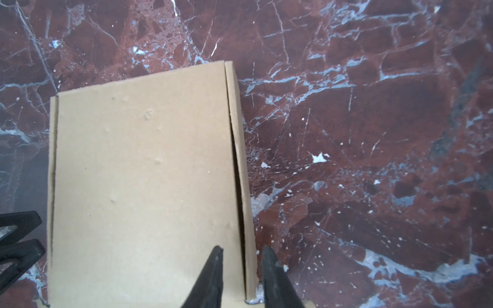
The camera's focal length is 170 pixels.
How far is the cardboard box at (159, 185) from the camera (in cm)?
13.3
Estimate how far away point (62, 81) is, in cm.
20.6
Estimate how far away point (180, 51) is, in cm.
18.9
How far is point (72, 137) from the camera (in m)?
0.14
